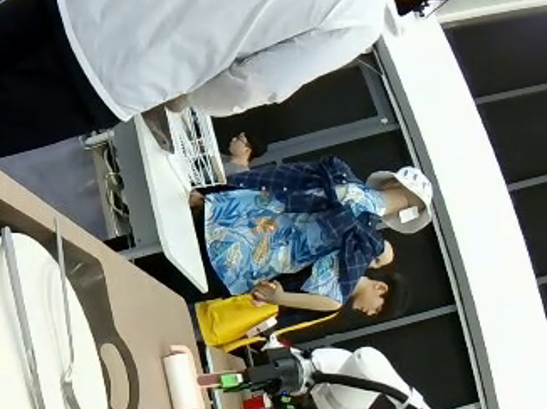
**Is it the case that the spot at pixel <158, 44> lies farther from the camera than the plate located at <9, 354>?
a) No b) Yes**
b

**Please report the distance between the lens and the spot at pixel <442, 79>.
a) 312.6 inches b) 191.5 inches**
b

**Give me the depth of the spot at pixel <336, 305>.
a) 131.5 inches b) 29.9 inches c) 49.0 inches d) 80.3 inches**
d

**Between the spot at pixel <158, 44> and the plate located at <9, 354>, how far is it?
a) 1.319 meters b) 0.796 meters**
b

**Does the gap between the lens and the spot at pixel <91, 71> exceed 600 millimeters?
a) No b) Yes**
b

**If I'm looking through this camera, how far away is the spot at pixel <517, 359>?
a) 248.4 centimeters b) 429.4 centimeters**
b

